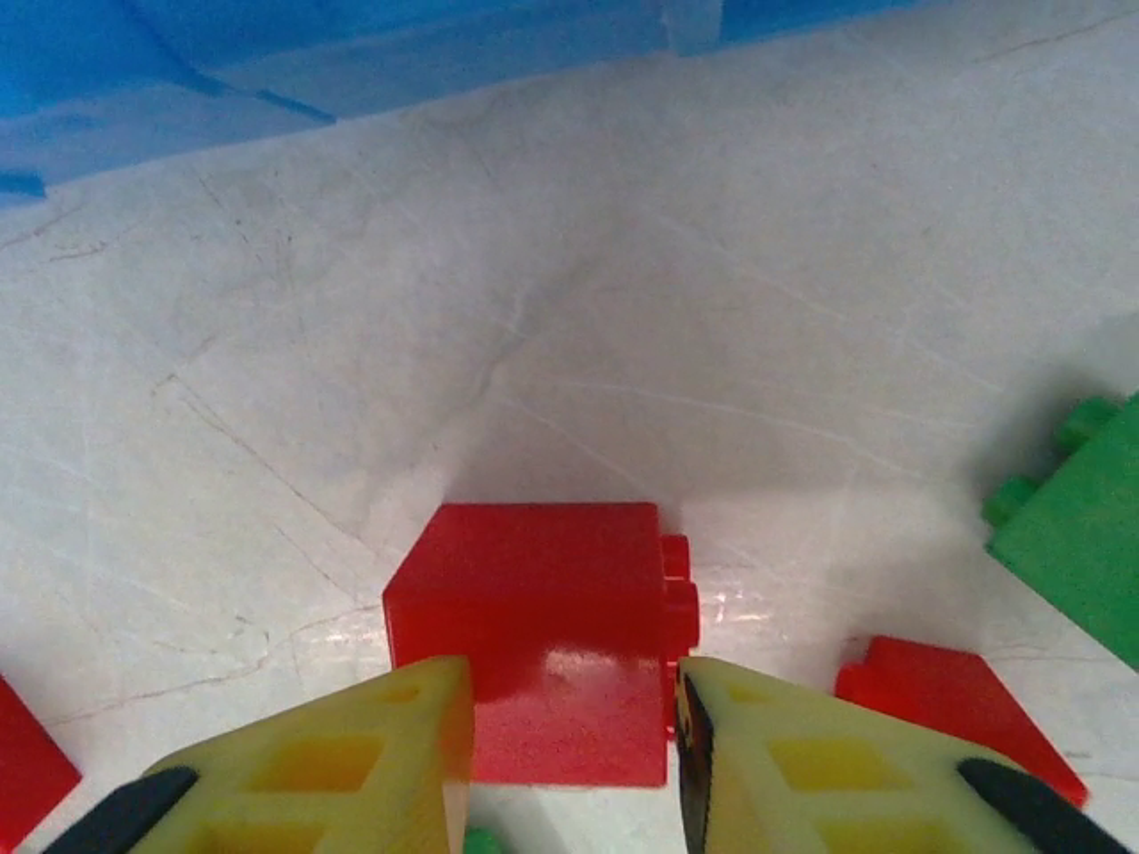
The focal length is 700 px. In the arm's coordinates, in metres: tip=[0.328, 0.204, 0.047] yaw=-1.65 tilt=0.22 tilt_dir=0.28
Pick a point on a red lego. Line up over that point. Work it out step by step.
Red lego: pixel (566, 600)
Where the gripper would land: (572, 691)
Error right in the image ≈ -0.001 m
Error up in the image ≈ 0.013 m
Image right, in the arm's axes = (cos(yaw), sin(yaw)) = (cos(-1.65), sin(-1.65)) = (-0.079, -0.997)
Image up, in the arm's axes = (-sin(yaw), cos(yaw)) = (0.997, -0.079)
Move = error right × image right + error up × image up = -0.001 × (-0.079, -0.997) + 0.013 × (0.997, -0.079) = (0.013, 0.000) m
New position = tip + move = (0.328, 0.204) + (0.013, 0.000) = (0.341, 0.204) m
Length of the move = √(0.013² + 0.000²) = 0.013 m
Already lined up (within 0.02 m)? 0.013 < 0.02, so yes
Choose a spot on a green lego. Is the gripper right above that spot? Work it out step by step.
Green lego: pixel (1065, 532)
Where the gripper would land: (572, 691)
Error right in the image ≈ 0.069 m
Error up in the image ≈ 0.017 m
Image right, in the arm's axes = (cos(yaw), sin(yaw)) = (cos(-1.65), sin(-1.65)) = (-0.079, -0.997)
Image up, in the arm's axes = (-sin(yaw), cos(yaw)) = (0.997, -0.079)
Move = error right × image right + error up × image up = 0.069 × (-0.079, -0.997) + 0.017 × (0.997, -0.079) = (0.011, -0.070) m
New position = tip + move = (0.328, 0.204) + (0.011, -0.070) = (0.339, 0.134) m
Length of the move = √(0.011² + (-0.070)²) = 0.071 m
Lined up (within 0.02 m)? 0.071 ≥ 0.02, so no
